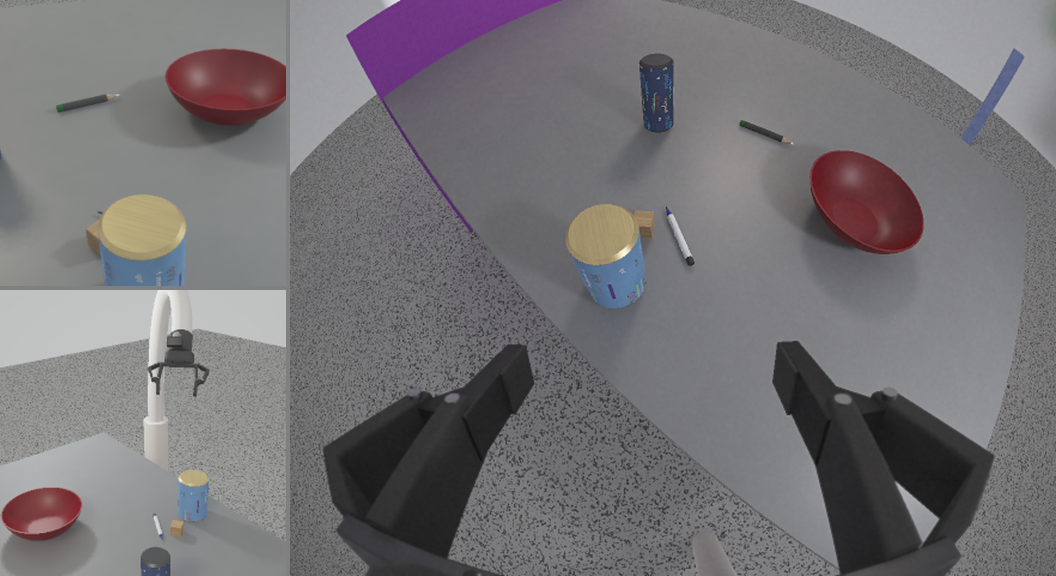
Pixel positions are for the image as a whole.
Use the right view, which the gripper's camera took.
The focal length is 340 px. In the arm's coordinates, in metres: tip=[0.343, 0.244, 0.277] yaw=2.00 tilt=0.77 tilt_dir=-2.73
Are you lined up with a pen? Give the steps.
Pen: at (680, 238)
Where the gripper would land, going straight down: (665, 421)
Error right in the picture ≈ 0.021 m
Error up in the picture ≈ 0.227 m
Picture right, in the arm's axes = (cos(yaw), sin(yaw)) = (cos(2.00), sin(2.00)) = (-0.416, 0.909)
Picture up, in the arm's axes = (-sin(yaw), cos(yaw)) = (-0.909, -0.416)
Move = error right * picture right + error up * picture up = 0.021 * (-0.416, 0.909) + 0.227 * (-0.909, -0.416) = (-0.215, -0.075) m
Goal = tip + move = (0.343, 0.244) + (-0.215, -0.075) = (0.128, 0.169) m
Distance to move = sqrt((-0.215)^2 + (-0.075)^2) = 0.228 m
Lined up (within 0.02 m)? 0.228 >= 0.02, so no
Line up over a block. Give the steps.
Block: at (645, 223)
Where the gripper would land, going straight down: (665, 421)
Error right in the picture ≈ -0.024 m
Error up in the picture ≈ 0.239 m
Picture right, in the arm's axes = (cos(yaw), sin(yaw)) = (cos(2.00), sin(2.00)) = (-0.416, 0.909)
Picture up, in the arm's axes = (-sin(yaw), cos(yaw)) = (-0.909, -0.416)
Move = error right * picture right + error up * picture up = -0.024 * (-0.416, 0.909) + 0.239 * (-0.909, -0.416) = (-0.207, -0.121) m
Goal = tip + move = (0.343, 0.244) + (-0.207, -0.121) = (0.136, 0.123) m
Distance to move = sqrt((-0.207)^2 + (-0.121)^2) = 0.240 m
Lined up before the move (within 0.02 m)? 0.240 >= 0.02, so no
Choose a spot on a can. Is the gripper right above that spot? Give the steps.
Can: at (607, 254)
Where the gripper would land, going straight down: (665, 421)
Error right in the picture ≈ -0.050 m
Error up in the picture ≈ 0.140 m
Picture right, in the arm's axes = (cos(yaw), sin(yaw)) = (cos(2.00), sin(2.00)) = (-0.416, 0.909)
Picture up, in the arm's axes = (-sin(yaw), cos(yaw)) = (-0.909, -0.416)
Move = error right * picture right + error up * picture up = -0.050 * (-0.416, 0.909) + 0.140 * (-0.909, -0.416) = (-0.106, -0.104) m
Goal = tip + move = (0.343, 0.244) + (-0.106, -0.104) = (0.237, 0.140) m
Distance to move = sqrt((-0.106)^2 + (-0.104)^2) = 0.148 m
Lined up (within 0.02 m)? 0.148 >= 0.02, so no
